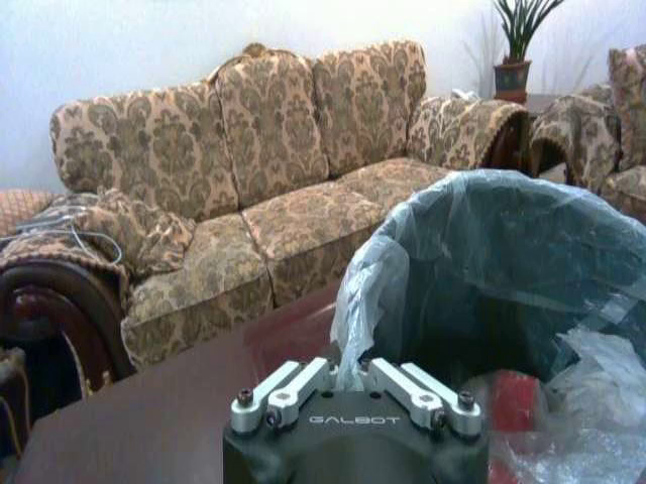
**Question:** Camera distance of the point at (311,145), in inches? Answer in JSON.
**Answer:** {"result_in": 74.8}

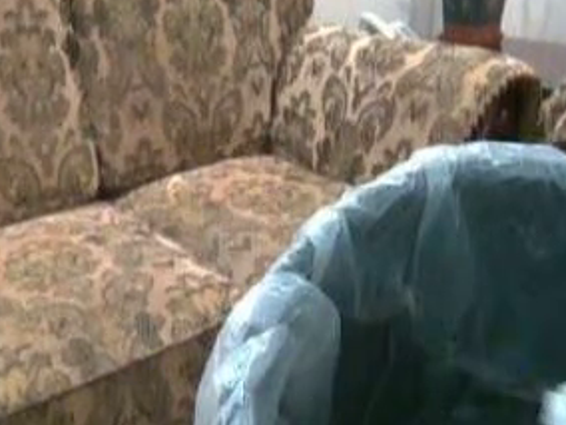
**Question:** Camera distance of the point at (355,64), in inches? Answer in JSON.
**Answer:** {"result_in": 70.8}

